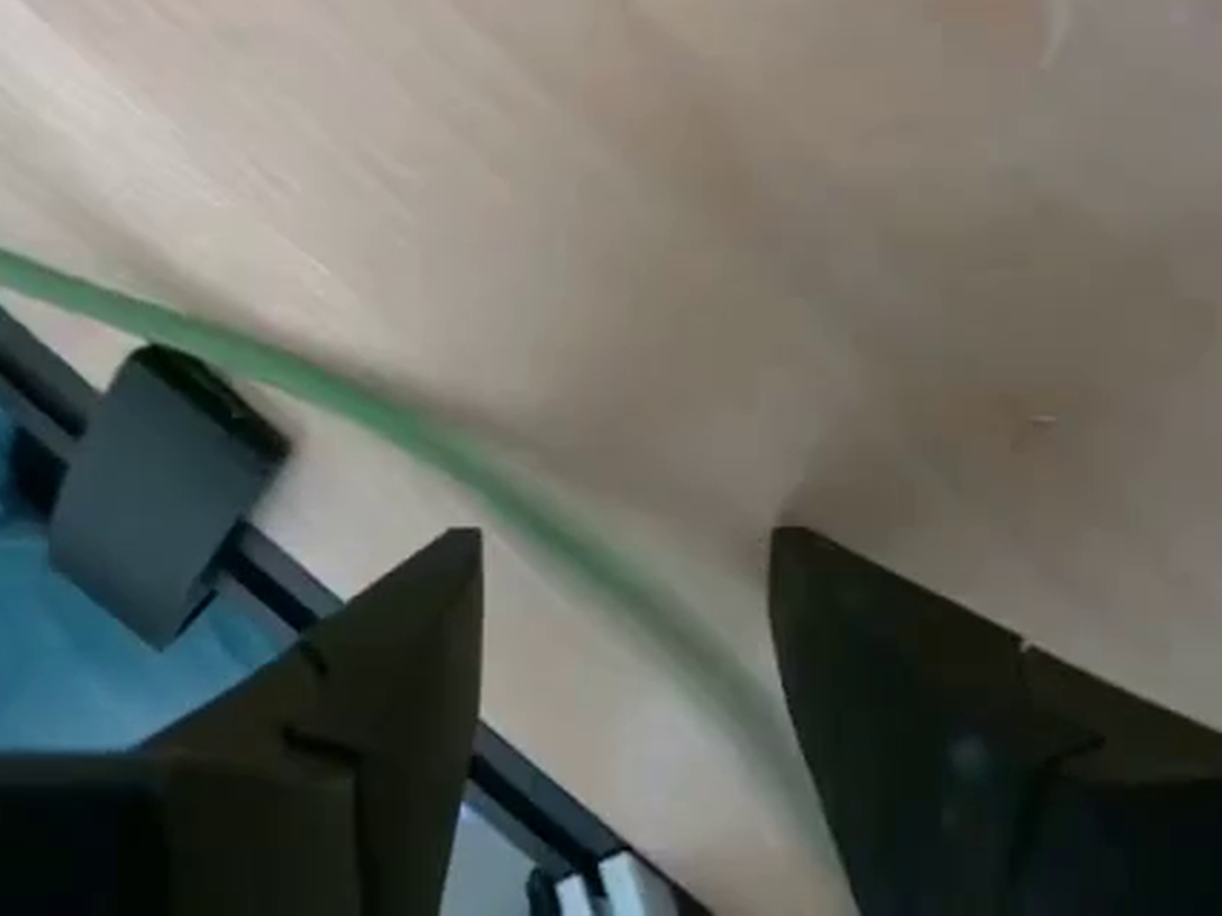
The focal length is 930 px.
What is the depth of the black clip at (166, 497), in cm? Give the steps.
Physical span ~ 2.5 cm
Edges: (75, 444), (231, 535)
Span in the image = sqrt((231 - 75)**2 + (535 - 444)**2) = 181 px
Depth = focal length * physical span / span in the image = 930 * 2.5 / 181 = 12.8 cm
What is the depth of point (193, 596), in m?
0.137
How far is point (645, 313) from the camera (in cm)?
10.0
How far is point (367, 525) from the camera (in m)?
0.131
